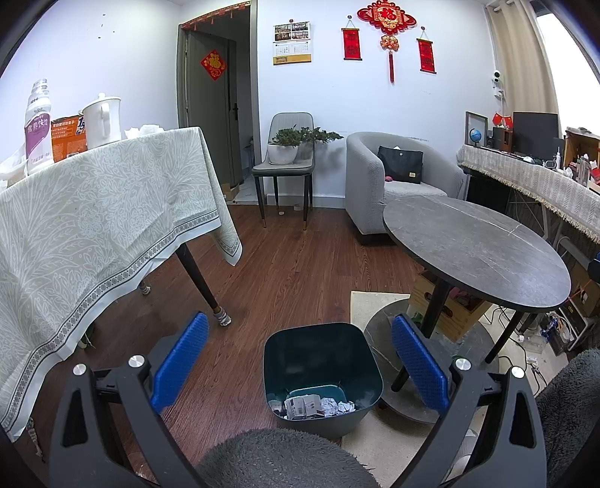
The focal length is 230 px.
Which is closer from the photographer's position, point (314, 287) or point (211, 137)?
point (314, 287)

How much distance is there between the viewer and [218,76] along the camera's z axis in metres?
2.003

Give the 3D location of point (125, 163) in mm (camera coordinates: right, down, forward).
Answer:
(-325, -159, 321)

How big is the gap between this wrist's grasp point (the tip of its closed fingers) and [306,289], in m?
0.936

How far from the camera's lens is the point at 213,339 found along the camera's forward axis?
2.609 ft

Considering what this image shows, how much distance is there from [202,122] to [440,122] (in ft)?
7.618

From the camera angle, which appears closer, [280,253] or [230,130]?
[280,253]

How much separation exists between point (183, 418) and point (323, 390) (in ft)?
1.478

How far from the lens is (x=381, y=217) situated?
1237mm

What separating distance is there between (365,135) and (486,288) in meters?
1.508

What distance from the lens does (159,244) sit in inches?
17.36

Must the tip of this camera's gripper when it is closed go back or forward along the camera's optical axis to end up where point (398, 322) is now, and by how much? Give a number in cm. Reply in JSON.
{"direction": "back", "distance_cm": 2.5}

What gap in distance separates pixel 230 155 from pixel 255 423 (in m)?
2.753

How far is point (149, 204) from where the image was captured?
1.312 feet

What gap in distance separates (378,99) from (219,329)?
186.7 centimetres

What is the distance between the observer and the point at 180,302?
97.2 cm

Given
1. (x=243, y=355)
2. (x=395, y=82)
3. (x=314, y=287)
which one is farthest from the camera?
(x=395, y=82)

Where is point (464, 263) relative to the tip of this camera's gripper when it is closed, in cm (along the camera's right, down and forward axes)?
(25.1, -1.3, 15.2)

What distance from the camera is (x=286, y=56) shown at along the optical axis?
4.575ft

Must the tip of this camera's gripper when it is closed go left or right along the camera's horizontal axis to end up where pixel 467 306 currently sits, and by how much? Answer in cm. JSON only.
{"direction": "right", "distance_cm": 31.0}

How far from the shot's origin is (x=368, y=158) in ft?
3.561

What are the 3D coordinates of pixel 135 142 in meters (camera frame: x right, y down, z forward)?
(-0.318, -0.208, 0.331)

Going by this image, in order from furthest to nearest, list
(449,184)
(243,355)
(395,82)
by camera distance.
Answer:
(395,82)
(449,184)
(243,355)

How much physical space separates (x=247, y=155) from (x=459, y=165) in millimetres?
2487

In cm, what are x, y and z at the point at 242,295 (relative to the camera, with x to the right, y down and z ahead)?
(-25.3, 21.7, 102.1)

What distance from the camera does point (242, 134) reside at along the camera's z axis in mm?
2671

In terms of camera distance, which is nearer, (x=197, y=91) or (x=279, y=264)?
(x=279, y=264)
